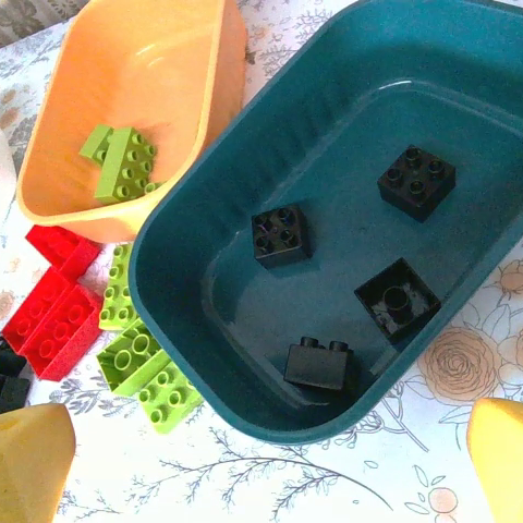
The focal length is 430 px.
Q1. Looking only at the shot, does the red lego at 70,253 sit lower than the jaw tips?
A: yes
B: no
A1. B

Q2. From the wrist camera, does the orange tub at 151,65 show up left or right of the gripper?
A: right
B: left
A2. B

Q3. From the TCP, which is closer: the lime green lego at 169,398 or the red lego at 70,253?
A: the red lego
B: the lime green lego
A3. B

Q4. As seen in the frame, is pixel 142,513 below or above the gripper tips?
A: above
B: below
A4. B

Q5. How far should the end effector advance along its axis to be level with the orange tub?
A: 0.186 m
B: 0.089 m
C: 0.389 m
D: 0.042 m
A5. C

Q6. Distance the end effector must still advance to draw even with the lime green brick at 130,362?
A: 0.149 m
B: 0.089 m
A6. A

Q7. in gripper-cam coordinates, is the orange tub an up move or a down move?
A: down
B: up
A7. B

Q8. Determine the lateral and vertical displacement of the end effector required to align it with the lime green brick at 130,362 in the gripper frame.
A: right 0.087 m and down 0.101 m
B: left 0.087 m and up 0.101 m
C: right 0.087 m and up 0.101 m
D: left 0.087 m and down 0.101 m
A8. D

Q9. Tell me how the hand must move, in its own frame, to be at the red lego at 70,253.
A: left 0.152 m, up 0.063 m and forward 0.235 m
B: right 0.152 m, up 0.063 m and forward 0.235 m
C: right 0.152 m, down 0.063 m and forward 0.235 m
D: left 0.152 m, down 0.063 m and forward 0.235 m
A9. D

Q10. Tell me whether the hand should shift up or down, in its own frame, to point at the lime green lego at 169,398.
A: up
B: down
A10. B

